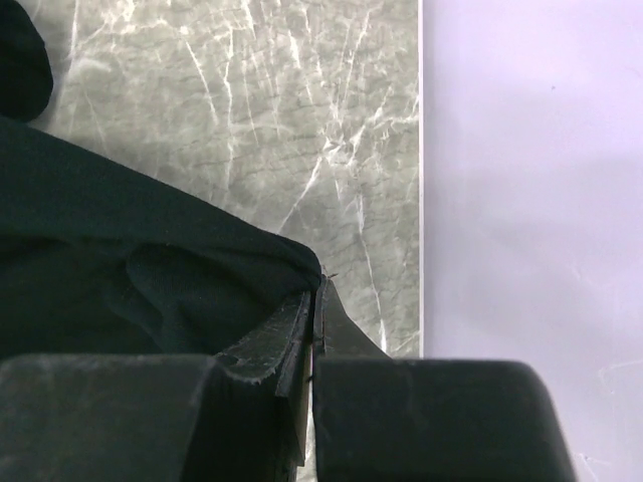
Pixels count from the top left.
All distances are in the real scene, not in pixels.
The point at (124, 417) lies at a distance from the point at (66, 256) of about 23.5 cm.
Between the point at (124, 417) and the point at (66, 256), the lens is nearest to the point at (124, 417).
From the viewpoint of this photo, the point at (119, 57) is 25.2 cm away.
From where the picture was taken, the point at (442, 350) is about 37.3 cm away.
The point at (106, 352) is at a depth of 24.8 cm.
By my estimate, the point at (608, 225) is 23.1 cm from the camera.
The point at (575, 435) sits 26.0 cm from the camera.
